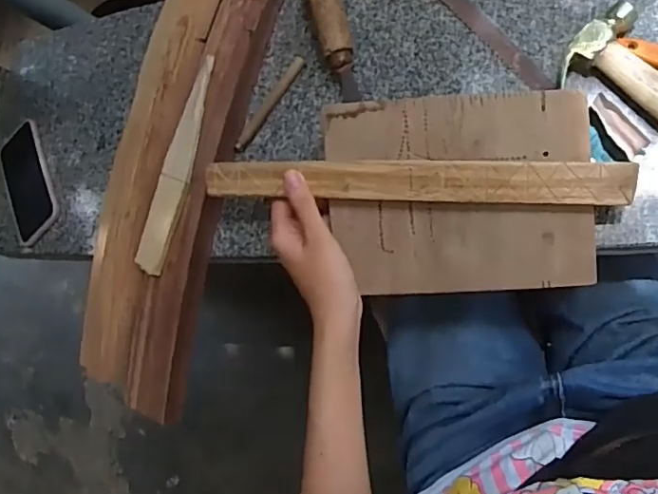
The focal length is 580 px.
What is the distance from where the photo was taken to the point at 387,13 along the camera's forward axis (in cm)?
53.5

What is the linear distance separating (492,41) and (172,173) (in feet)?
1.07

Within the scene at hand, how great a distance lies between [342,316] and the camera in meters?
0.46

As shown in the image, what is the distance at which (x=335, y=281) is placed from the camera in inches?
18.13

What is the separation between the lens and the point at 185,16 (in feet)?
1.87

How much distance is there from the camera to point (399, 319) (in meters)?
0.61

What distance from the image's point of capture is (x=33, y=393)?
147.0 centimetres

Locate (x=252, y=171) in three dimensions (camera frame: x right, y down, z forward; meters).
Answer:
(-0.067, -0.062, 0.491)

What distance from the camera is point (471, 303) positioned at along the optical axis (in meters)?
0.57

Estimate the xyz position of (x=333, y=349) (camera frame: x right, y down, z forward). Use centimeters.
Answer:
(0.2, 8.1, 45.9)

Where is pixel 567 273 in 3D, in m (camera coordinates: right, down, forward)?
(0.191, 0.024, 0.442)

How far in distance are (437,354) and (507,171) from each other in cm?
22.5

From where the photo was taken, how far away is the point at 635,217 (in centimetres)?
43.6

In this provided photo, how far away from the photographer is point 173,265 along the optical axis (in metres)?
0.55

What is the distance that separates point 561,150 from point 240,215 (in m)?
0.30
